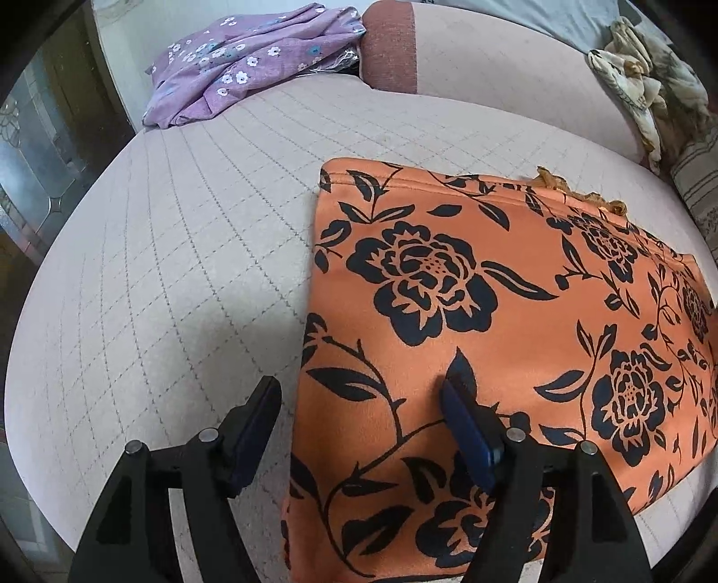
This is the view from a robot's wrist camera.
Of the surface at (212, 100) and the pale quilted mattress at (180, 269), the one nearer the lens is the pale quilted mattress at (180, 269).
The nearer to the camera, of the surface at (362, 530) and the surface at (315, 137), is the surface at (362, 530).
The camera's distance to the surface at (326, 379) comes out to 10.4 centimetres.
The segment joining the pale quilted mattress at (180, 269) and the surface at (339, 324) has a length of 14.1 centimetres.
